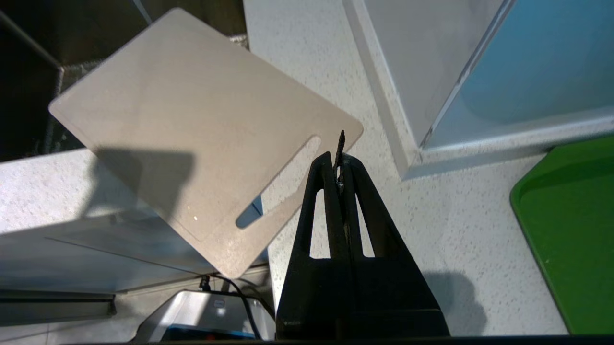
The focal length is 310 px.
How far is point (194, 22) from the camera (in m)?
0.508
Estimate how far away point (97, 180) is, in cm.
40.8
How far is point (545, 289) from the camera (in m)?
0.330
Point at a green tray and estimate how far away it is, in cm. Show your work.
Pixel: (571, 215)
Edges: (562, 145), (562, 317)
Span in pixels = 317 − 145 = 172 px
Actual span ≈ 18.9 cm
Distance from the camera = focal length × actual span ÷ span in pixels = 310 × 18.9 ÷ 172 = 34.1 cm
